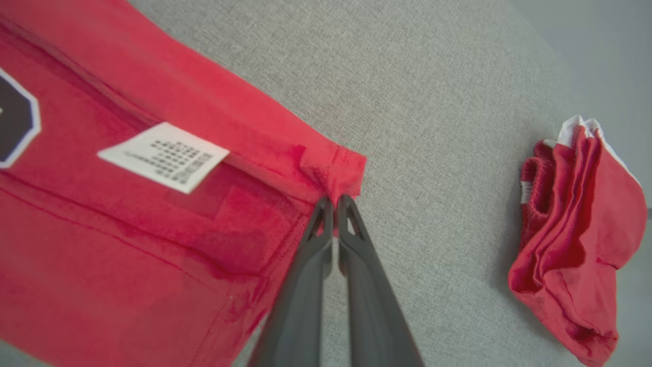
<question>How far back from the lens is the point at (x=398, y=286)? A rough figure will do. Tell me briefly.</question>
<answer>Maybe 167 mm.</answer>
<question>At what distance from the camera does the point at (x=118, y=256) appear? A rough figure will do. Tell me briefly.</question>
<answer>113 mm, roughly.</answer>
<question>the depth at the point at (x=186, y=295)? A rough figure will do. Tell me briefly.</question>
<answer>Looks like 118 mm.</answer>
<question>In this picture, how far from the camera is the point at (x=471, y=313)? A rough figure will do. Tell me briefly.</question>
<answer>About 186 mm from the camera.</answer>
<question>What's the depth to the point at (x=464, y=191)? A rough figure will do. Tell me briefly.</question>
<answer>Looks like 193 mm.</answer>
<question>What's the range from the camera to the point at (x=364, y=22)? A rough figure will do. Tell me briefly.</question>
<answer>Roughly 178 mm.</answer>
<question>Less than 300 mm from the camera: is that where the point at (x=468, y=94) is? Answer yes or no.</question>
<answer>Yes</answer>
